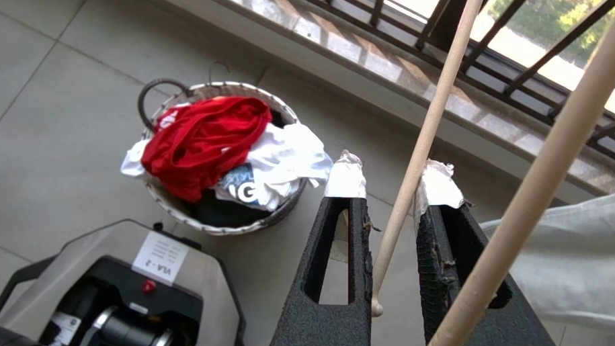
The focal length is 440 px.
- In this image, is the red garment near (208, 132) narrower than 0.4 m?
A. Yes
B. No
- A
